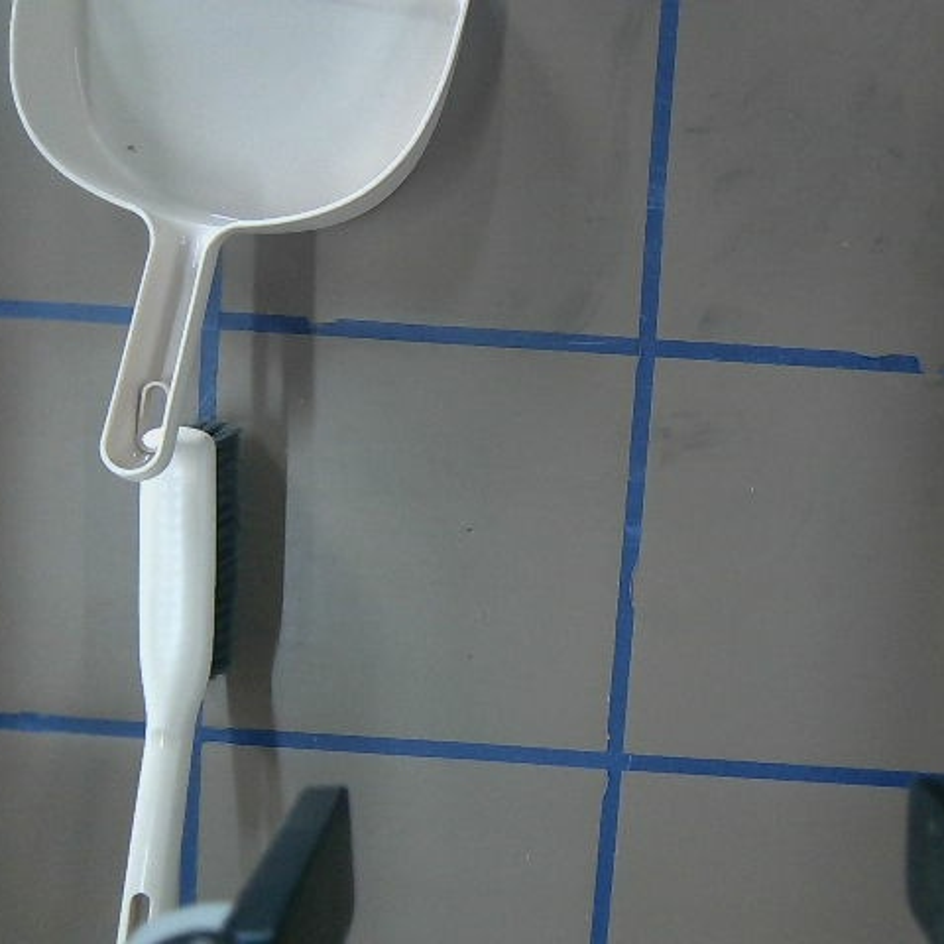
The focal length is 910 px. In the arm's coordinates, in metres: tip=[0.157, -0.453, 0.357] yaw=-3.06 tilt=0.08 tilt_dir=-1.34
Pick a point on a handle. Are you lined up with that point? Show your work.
Handle: pixel (162, 345)
Where the gripper would land: (588, 563)
Error right in the image ≈ -0.203 m
Error up in the image ≈ 0.118 m
Image right, in the arm's axes = (cos(yaw), sin(yaw)) = (cos(-3.06), sin(-3.06)) = (-0.997, -0.082)
Image up, in the arm's axes = (-sin(yaw), cos(yaw)) = (0.082, -0.997)
Move = error right × image right + error up × image up = -0.203 × (-0.997, -0.082) + 0.118 × (0.082, -0.997) = (0.212, -0.101) m
Target = tip + move = (0.157, -0.453) + (0.212, -0.101) = (0.369, -0.554) m
Distance to move = √(0.212² + (-0.101)²) = 0.235 m
Lined up (within 0.02 m)? 0.235 ≥ 0.02, so no
